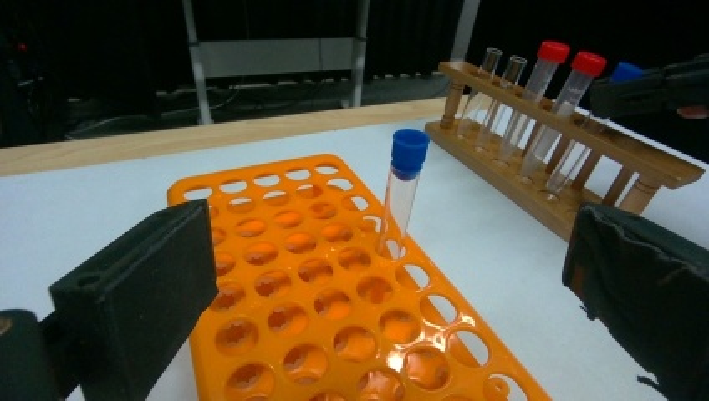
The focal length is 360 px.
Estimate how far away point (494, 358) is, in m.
0.156
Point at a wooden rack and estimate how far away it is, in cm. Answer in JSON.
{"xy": [656, 167], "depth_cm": 23.5}
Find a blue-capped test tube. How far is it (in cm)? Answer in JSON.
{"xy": [410, 147], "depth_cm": 15.8}
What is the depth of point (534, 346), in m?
0.218
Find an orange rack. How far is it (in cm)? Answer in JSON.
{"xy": [333, 323], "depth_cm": 16.3}
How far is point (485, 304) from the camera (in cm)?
24.0
